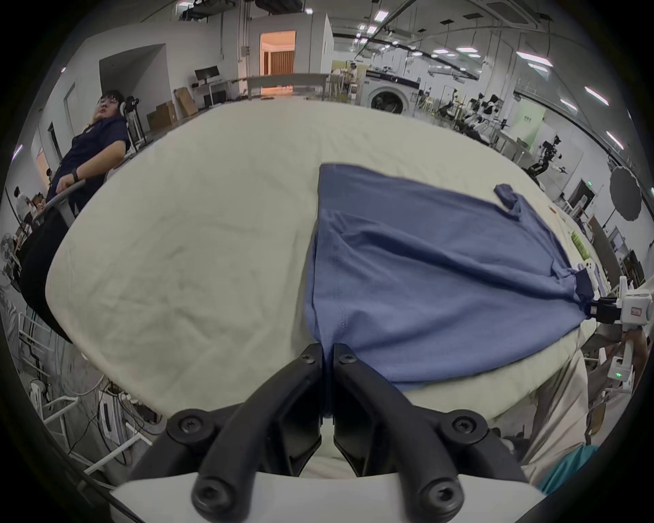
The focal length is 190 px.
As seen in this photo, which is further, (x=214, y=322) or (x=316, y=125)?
(x=316, y=125)

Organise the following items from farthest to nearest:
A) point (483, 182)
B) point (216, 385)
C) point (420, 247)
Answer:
1. point (483, 182)
2. point (420, 247)
3. point (216, 385)

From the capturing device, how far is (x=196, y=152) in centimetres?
32.3

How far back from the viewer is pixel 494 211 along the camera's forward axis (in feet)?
0.925

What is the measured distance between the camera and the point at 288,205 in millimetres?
233

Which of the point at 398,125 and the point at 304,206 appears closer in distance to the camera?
the point at 304,206

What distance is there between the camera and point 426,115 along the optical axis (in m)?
5.018

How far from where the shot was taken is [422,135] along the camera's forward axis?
554 mm

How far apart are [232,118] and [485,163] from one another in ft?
3.129

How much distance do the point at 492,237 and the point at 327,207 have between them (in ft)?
0.885

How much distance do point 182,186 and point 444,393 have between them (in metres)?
0.442

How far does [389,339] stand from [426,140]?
0.664 metres

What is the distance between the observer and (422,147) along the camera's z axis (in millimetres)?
447

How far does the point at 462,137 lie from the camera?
744 millimetres

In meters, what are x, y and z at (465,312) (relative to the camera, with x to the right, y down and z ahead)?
(0.150, 0.055, 0.171)

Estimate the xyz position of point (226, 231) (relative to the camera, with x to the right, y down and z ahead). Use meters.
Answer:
(-0.115, -0.035, 0.198)

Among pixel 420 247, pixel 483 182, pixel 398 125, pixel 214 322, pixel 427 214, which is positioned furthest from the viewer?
pixel 398 125

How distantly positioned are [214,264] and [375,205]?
0.203 meters

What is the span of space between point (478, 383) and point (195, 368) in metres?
0.271

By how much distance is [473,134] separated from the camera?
10.052ft

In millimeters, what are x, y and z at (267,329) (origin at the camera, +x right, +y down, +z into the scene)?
(-50, 55, 148)

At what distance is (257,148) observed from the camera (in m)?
0.329

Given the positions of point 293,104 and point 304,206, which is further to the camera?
point 293,104
